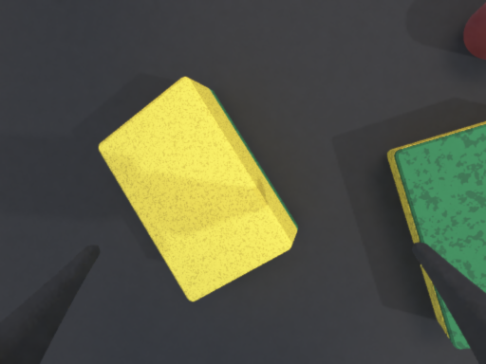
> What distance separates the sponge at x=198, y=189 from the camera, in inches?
It's about 6.4 inches away.
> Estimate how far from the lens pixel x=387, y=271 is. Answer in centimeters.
Approximately 18.0 centimeters.
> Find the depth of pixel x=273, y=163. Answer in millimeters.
Looks like 191 millimeters.
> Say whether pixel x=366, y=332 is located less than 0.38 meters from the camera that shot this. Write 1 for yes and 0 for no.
1
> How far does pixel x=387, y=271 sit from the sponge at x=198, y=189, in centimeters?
They're about 11.5 centimeters apart.
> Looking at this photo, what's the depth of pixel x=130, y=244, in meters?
It's 0.222 meters away.
